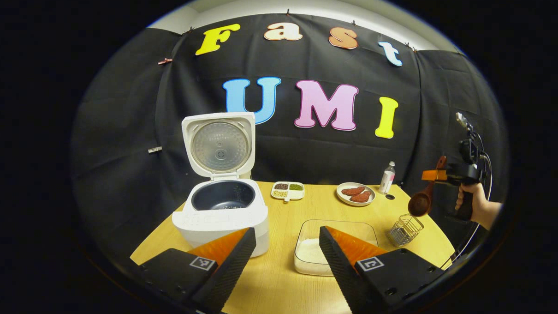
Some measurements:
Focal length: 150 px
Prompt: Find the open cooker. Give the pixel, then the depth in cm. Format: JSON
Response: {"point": [220, 214], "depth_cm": 27.5}

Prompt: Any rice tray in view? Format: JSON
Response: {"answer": true}

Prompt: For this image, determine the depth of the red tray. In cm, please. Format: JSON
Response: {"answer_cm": null}

